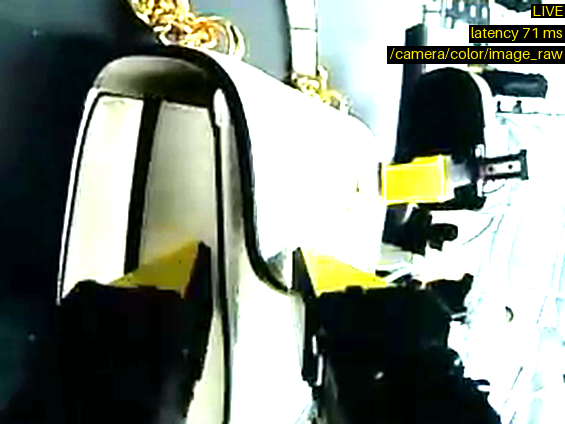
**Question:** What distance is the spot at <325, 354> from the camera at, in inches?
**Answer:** 3.3

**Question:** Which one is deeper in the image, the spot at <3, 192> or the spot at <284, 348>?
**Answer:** spot at <284, 348>

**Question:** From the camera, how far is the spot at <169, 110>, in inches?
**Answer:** 4.4

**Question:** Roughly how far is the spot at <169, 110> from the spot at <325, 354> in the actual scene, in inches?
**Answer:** 2.8

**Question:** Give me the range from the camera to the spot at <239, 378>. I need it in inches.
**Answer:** 4.3

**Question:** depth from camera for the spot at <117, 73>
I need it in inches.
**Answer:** 4.2

